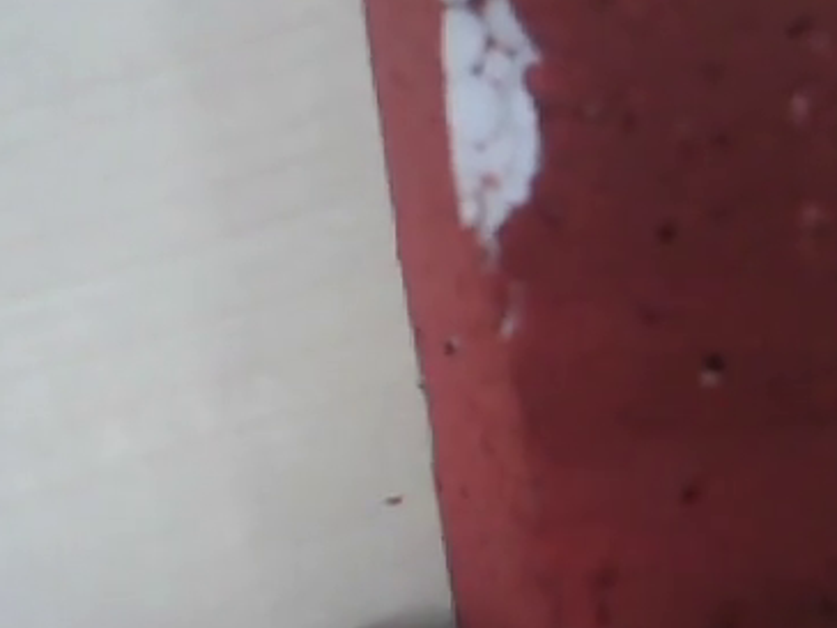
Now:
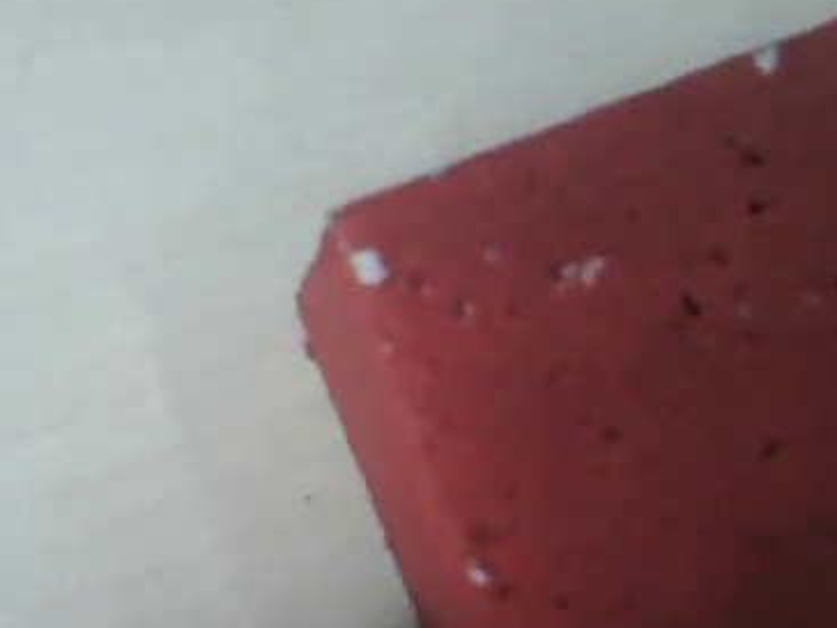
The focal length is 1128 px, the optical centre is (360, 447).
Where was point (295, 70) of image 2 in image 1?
out of view
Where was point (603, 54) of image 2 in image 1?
out of view
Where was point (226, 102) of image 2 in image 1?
out of view
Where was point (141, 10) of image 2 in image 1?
out of view
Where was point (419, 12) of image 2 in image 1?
out of view
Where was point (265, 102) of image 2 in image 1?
out of view
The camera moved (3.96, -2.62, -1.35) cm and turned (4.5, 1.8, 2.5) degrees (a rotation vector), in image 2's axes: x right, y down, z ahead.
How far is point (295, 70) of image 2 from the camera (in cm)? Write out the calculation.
Match in image 1: out of view, so can't triangulate
Estimated depth: about 14.8 cm
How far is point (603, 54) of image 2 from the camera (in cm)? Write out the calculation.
Match in image 1: out of view, so can't triangulate
Estimated depth: about 15.4 cm
